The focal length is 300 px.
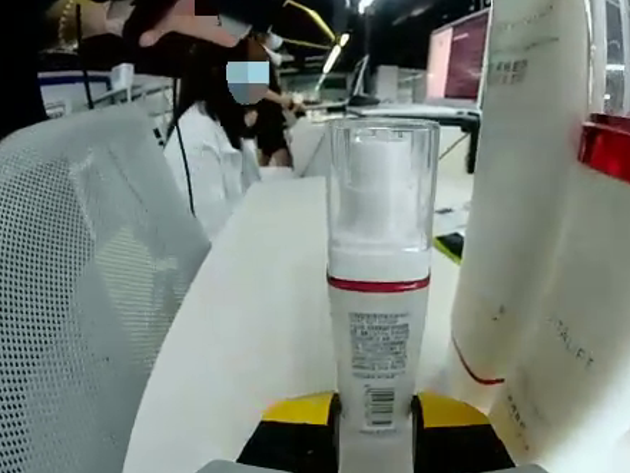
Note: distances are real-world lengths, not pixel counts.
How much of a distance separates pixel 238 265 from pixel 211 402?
14.3 cm

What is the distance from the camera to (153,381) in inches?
5.64

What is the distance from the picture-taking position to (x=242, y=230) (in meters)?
0.341

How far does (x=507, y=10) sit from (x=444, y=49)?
2.516 feet

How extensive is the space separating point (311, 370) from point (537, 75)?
161 millimetres

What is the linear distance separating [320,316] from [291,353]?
3.7 cm

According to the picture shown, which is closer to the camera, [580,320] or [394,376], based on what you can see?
[580,320]

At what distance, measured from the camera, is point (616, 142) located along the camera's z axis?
0.106 feet

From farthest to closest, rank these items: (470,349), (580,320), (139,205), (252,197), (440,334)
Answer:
(252,197)
(139,205)
(440,334)
(470,349)
(580,320)

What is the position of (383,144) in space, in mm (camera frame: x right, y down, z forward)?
(14, -20, 61)

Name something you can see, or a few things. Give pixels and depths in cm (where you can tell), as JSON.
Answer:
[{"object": "mesh chair", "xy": [29, 327]}, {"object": "small white bottle", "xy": [383, 313], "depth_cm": 7.4}, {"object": "white tube", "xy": [544, 227], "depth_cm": 5.9}]

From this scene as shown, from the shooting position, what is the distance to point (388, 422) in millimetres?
92

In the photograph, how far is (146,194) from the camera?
0.250 m

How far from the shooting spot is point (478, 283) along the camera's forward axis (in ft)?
0.302

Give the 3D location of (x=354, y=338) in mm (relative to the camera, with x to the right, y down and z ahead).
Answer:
(10, 28, 79)

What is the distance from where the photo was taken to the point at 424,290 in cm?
7.2

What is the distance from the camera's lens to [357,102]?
2.581 feet

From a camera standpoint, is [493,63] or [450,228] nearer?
[493,63]
